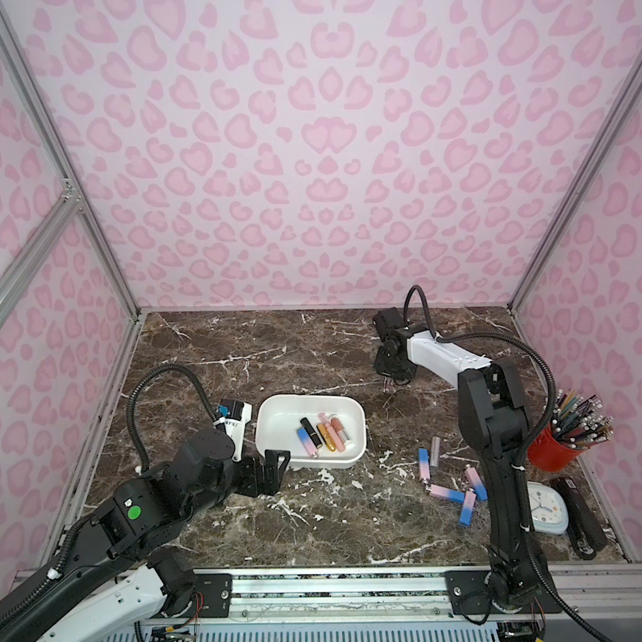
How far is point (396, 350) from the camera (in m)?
0.82
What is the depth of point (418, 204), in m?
1.02
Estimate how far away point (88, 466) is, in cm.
94.9
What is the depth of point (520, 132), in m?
0.89
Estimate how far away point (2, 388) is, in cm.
75.7
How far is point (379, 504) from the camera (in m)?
0.86
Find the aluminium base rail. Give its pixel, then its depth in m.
(598, 592), 0.762 m
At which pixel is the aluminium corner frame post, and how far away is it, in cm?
(53, 136), 85.0 cm
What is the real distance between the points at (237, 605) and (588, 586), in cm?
66.7
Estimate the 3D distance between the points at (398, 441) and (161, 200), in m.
0.83
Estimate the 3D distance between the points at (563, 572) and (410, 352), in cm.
52.4
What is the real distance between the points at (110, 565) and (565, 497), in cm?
85.8
